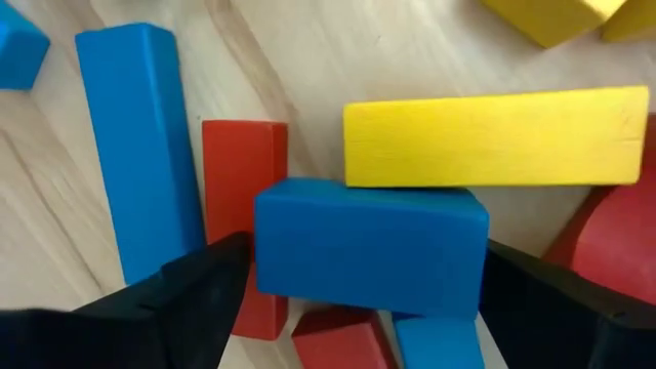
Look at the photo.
[request] Would it be a mistake to describe the long yellow block seen at (x=495, y=140) as being to the left of the short blue block seen at (x=371, y=246) in this photo?
[reply] Yes.
[request] Which horizontal direction in the camera image points from the long yellow block seen at (x=495, y=140) toward the short blue block seen at (x=371, y=246): right or left?
[reply] Left.
